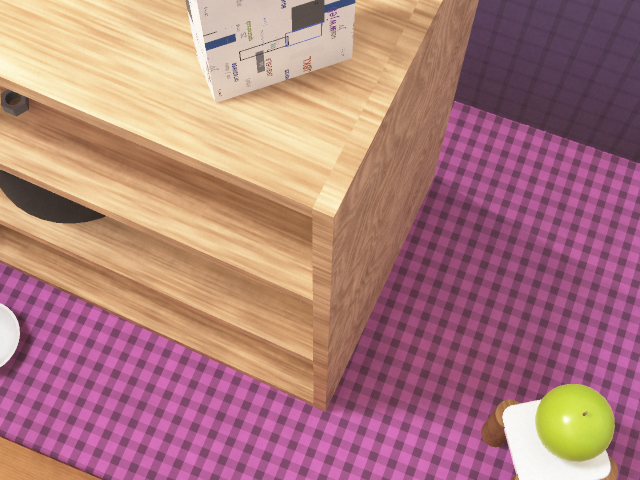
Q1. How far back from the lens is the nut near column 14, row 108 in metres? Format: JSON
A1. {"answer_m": 0.755}

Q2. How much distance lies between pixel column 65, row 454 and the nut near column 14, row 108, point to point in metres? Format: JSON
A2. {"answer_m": 0.404}

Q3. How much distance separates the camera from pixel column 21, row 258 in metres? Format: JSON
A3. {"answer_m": 1.063}

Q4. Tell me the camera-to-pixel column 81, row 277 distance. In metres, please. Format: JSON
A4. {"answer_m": 1.054}

